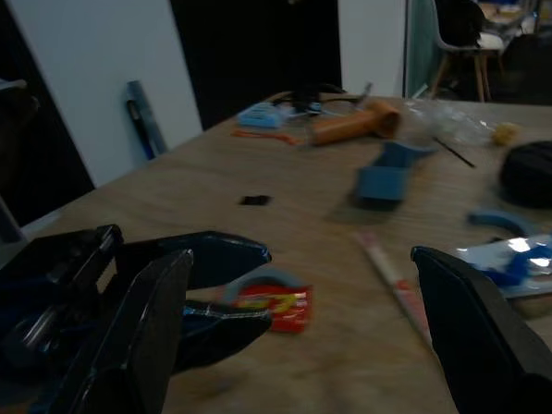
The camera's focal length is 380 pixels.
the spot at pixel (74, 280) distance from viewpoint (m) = 0.148
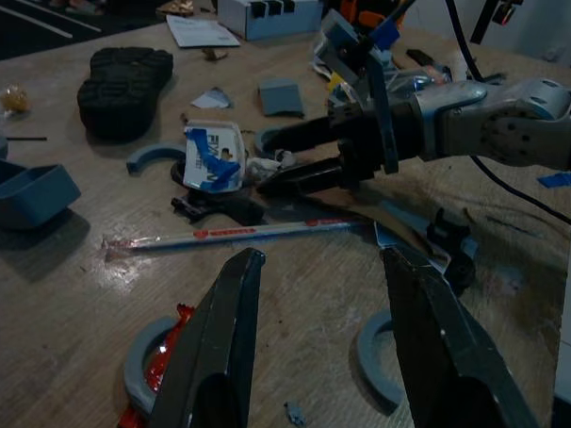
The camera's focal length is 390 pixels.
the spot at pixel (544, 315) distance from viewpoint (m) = 0.261
